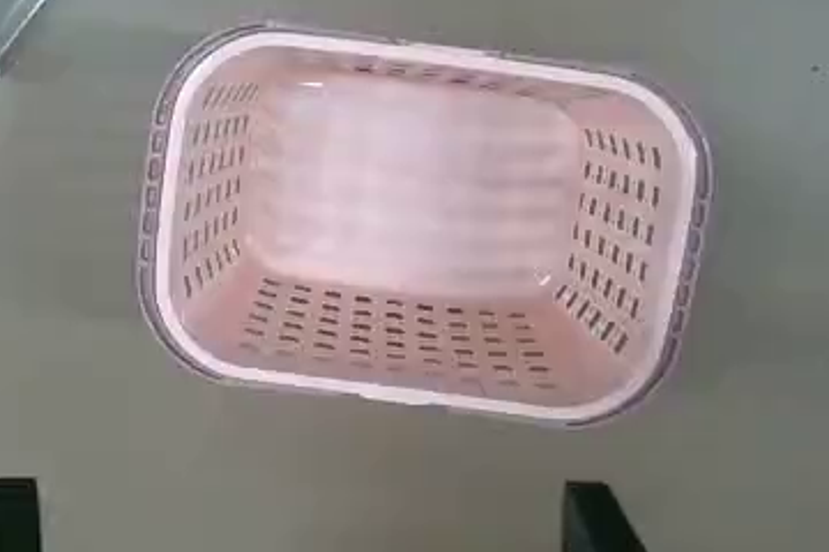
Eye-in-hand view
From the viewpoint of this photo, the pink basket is 0.50 m away.
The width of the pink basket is 0.20 m.
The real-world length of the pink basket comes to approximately 0.30 m.
